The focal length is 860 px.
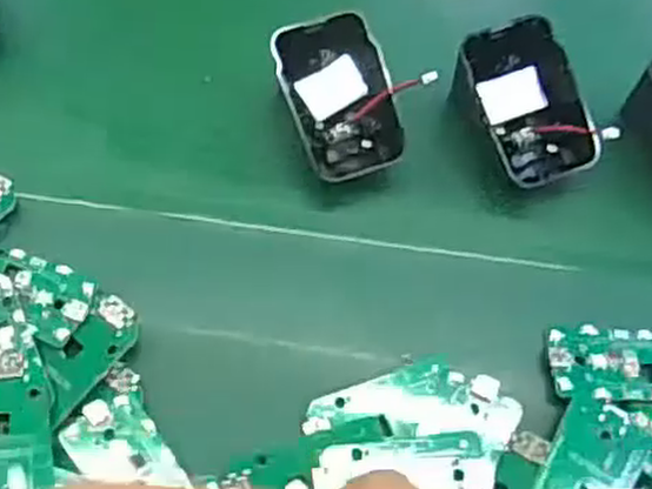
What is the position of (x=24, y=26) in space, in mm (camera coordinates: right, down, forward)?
(-290, -210, 796)

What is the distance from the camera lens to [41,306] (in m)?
0.331

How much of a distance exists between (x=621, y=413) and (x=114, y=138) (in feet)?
2.092

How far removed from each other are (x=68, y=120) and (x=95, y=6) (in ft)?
0.379

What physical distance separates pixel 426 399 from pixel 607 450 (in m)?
0.067

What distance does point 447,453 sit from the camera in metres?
0.323

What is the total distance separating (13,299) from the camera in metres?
0.329

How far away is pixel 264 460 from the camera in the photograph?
0.320 meters

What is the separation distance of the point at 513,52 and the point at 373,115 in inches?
2.54

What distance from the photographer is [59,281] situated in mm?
338

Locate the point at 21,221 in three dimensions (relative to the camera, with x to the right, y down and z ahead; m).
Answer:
(-0.131, -0.010, 0.355)

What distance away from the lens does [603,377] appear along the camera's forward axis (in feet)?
1.136

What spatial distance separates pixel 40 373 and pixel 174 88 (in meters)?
0.577

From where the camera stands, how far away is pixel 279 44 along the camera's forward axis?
1.205 ft

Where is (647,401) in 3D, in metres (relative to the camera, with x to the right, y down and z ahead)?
(0.120, 0.060, 0.344)

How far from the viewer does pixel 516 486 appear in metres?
0.325

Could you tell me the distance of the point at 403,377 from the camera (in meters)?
0.342
